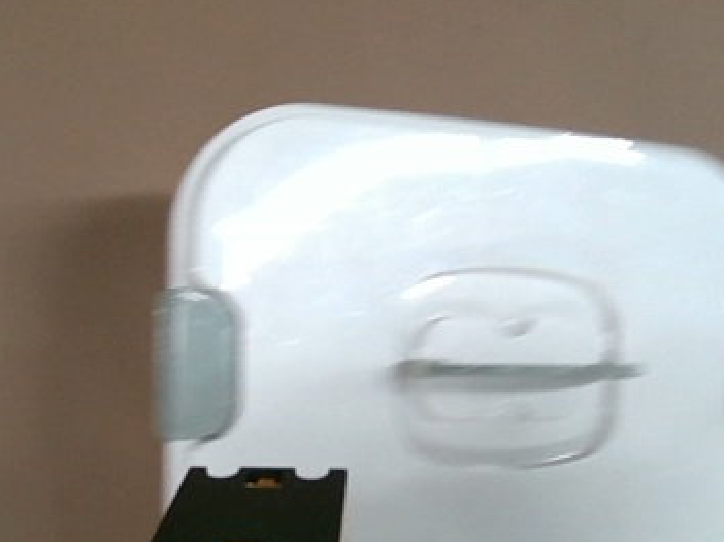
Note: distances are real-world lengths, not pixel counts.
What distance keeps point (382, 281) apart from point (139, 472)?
212 mm

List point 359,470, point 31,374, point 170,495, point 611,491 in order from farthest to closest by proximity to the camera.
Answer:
point 31,374, point 611,491, point 359,470, point 170,495

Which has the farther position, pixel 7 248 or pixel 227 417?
pixel 7 248

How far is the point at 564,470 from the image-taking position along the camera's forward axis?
396mm

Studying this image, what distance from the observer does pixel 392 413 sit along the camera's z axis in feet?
1.200

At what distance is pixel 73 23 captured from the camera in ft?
1.579

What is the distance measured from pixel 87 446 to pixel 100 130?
18.9cm

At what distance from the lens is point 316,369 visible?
1.162ft

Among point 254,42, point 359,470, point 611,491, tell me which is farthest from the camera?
point 254,42

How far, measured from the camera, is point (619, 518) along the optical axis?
406mm

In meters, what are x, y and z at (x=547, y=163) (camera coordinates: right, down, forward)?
(0.090, -0.051, 0.405)

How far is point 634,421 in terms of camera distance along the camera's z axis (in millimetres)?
413

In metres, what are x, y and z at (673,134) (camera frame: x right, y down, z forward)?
(0.235, -0.101, 0.632)

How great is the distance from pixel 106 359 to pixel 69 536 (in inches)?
4.25

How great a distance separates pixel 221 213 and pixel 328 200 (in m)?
0.049

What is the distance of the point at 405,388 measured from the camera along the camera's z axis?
369 mm

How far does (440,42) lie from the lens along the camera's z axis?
1.862 feet

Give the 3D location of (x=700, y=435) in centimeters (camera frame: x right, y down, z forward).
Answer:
(18.0, 8.8, 42.7)

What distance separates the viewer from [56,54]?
0.476m

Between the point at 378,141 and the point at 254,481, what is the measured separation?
0.258 meters

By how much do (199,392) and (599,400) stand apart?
20.3 cm

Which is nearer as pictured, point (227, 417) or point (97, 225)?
point (227, 417)

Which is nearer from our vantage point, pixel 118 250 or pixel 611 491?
pixel 611 491
